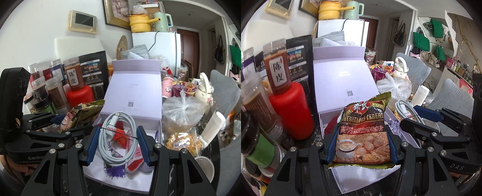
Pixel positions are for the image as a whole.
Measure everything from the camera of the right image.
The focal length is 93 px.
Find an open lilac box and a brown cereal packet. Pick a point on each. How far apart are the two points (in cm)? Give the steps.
Open lilac box: pixel (339, 78), depth ≈ 31.1 cm
Brown cereal packet: pixel (361, 135), depth ≈ 8.9 cm
Gap across the image ≈ 13.9 cm
Depth gap = 31.1 - 8.9 = 22.2 cm
Distance = √(gap across the image² + depth gap²) = √(13.9² + 22.2²) = 26.2 cm
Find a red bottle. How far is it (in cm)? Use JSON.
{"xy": [292, 111], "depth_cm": 16.4}
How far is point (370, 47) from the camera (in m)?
1.191
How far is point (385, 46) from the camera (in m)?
2.690
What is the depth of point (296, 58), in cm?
20.6
